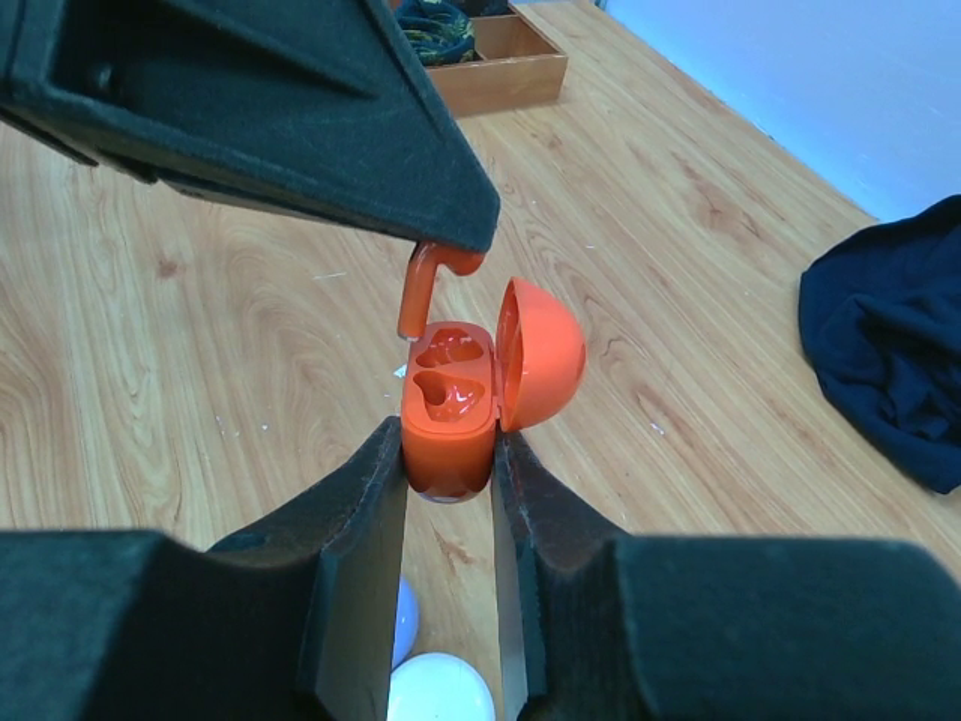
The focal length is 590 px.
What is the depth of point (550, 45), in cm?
57.2
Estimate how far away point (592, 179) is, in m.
0.518
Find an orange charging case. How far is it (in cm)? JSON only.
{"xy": [469, 382], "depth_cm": 13.2}
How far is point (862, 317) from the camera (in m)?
0.384
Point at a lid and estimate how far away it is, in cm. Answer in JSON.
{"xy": [542, 349], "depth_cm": 11.9}
